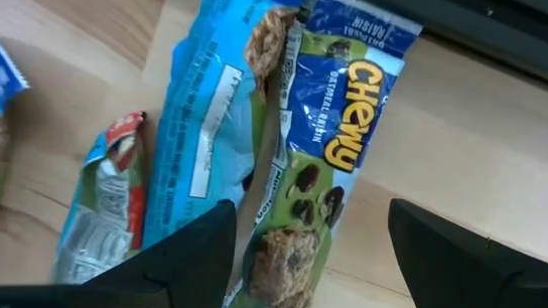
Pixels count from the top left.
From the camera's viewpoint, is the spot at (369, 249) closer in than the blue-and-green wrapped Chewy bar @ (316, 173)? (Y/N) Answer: N.
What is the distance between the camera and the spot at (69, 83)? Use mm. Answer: Roughly 132 mm from the viewpoint.
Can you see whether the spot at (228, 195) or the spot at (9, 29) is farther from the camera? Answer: I think the spot at (9, 29).
